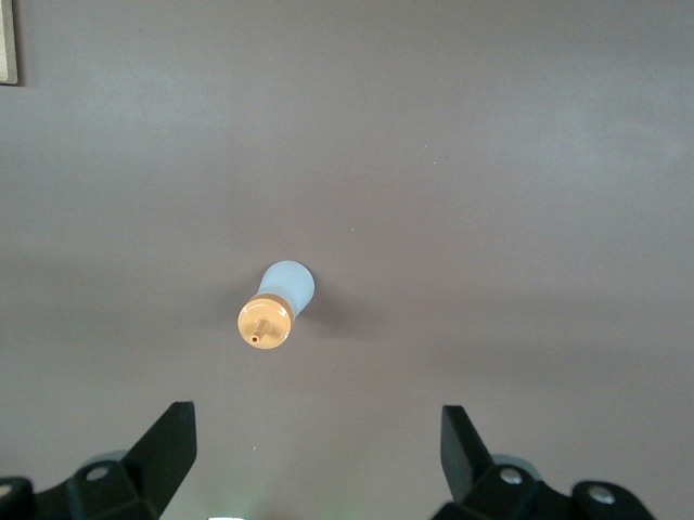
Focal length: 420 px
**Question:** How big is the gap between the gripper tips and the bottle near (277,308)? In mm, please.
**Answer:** Around 254 mm.

